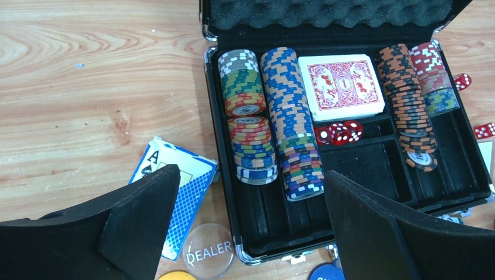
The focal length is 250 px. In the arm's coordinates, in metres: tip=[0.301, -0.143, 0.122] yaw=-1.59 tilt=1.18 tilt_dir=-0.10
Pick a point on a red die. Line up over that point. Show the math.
Red die: at (483, 130)
Going straight down, the gripper lands at: (233, 188)
Offset right in the image ~ 0.331 m
Offset up in the image ~ 0.093 m
Image right, in the arm's axes = (cos(yaw), sin(yaw)) = (cos(-1.59), sin(-1.59)) = (-0.019, -1.000)
Image up, in the arm's axes = (-sin(yaw), cos(yaw)) = (1.000, -0.019)
Move = offset right * image right + offset up * image up = 0.331 * (-0.019, -1.000) + 0.093 * (1.000, -0.019) = (0.087, -0.333) m
Target = tip + move = (0.301, -0.143) + (0.087, -0.333) = (0.388, -0.476) m
Distance to move = sqrt(0.087**2 + (-0.333)**2) = 0.344 m
Lined up before moving (within 0.02 m)? 0.344 >= 0.02, so no
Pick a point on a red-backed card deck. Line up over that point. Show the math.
Red-backed card deck: at (344, 94)
Going straight down, the gripper lands at: (233, 188)
Offset right in the image ~ 0.116 m
Offset up in the image ~ 0.107 m
Image right, in the arm's axes = (cos(yaw), sin(yaw)) = (cos(-1.59), sin(-1.59)) = (-0.019, -1.000)
Image up, in the arm's axes = (-sin(yaw), cos(yaw)) = (1.000, -0.019)
Move = offset right * image right + offset up * image up = 0.116 * (-0.019, -1.000) + 0.107 * (1.000, -0.019) = (0.105, -0.118) m
Target = tip + move = (0.301, -0.143) + (0.105, -0.118) = (0.406, -0.261) m
Distance to move = sqrt(0.105**2 + (-0.118)**2) = 0.158 m
Lined up before moving (within 0.02 m)? 0.158 >= 0.02, so no
